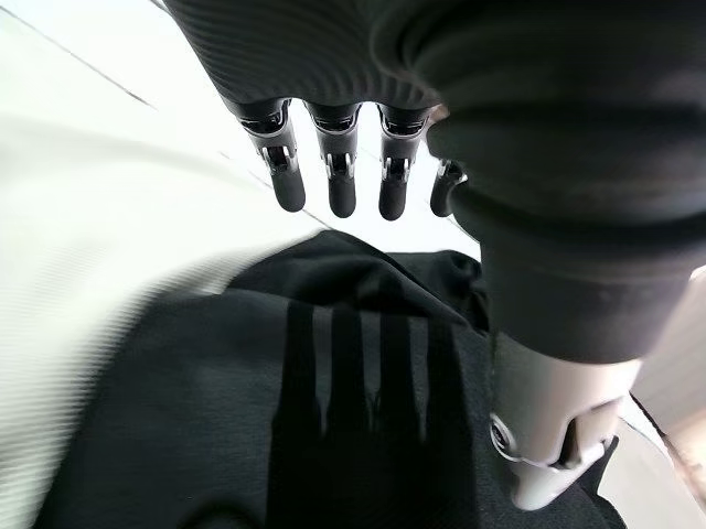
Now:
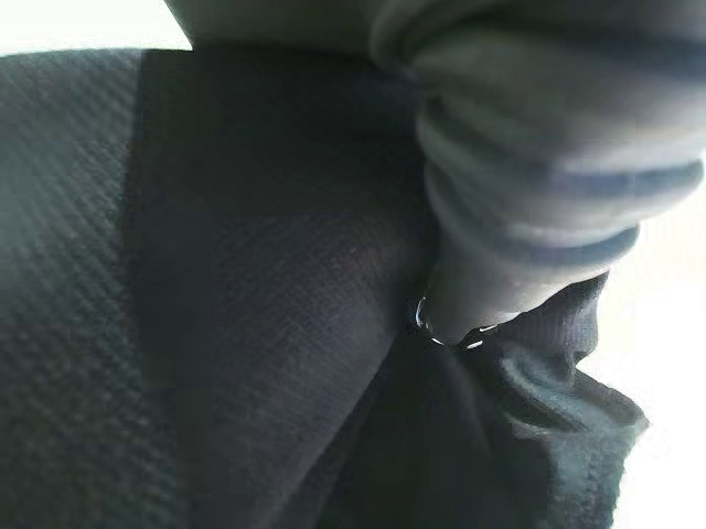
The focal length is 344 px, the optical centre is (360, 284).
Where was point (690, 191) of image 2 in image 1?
out of view
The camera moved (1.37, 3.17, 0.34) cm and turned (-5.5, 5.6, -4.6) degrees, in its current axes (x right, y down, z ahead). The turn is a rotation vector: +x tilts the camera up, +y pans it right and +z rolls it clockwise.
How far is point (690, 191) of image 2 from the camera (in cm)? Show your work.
In image 1: out of view, so can't triangulate
Depth by eye ≈ 6.1 cm
